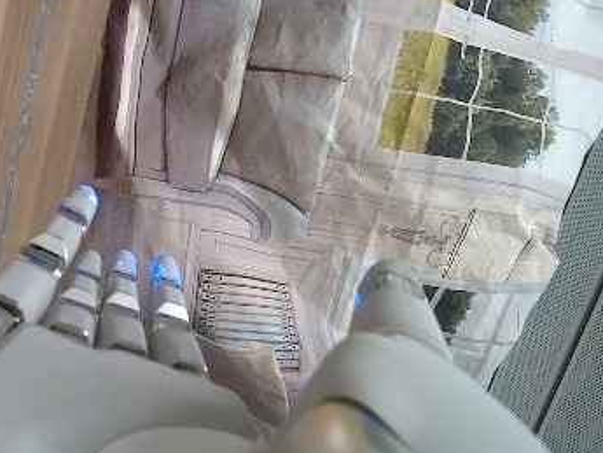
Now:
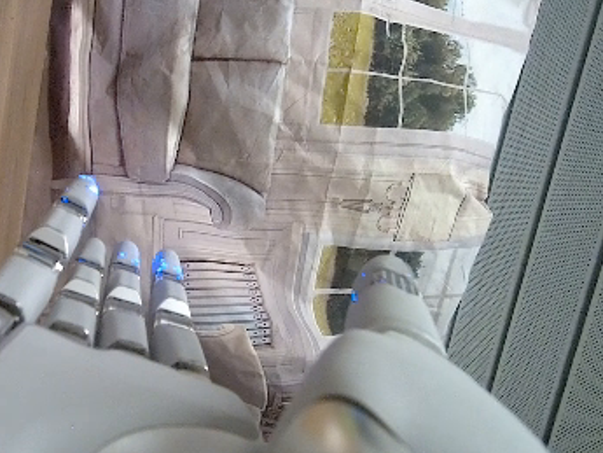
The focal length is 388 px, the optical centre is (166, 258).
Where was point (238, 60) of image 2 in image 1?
[295, 72]
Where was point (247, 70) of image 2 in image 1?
[303, 84]
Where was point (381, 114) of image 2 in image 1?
[446, 143]
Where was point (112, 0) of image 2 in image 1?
[171, 1]
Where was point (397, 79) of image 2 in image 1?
[467, 107]
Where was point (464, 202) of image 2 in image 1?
[528, 245]
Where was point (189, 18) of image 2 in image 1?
[248, 25]
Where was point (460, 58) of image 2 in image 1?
[542, 89]
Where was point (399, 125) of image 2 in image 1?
[464, 156]
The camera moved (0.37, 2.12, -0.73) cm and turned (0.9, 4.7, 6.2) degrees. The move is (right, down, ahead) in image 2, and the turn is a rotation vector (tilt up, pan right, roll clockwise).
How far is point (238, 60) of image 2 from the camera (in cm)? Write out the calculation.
Same point in image 1: (295, 72)
Lens distortion: small, but non-square pixels can throw off triangulation
Depth ≈ 60.5 cm
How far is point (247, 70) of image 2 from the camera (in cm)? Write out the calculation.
Same point in image 1: (303, 84)
Lens distortion: small, but non-square pixels can throw off triangulation
Depth ≈ 60.8 cm
